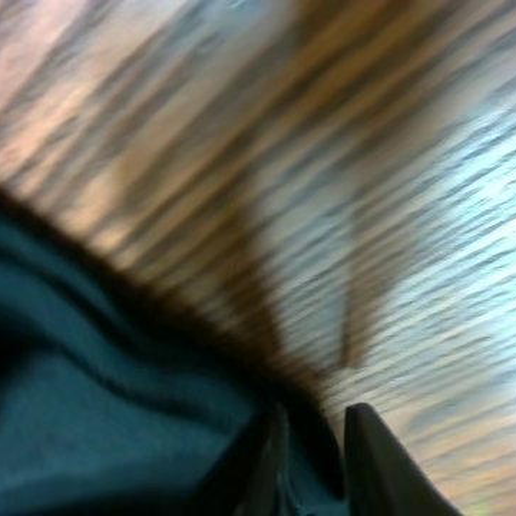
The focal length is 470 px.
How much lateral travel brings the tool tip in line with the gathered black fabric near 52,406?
left 0.055 m

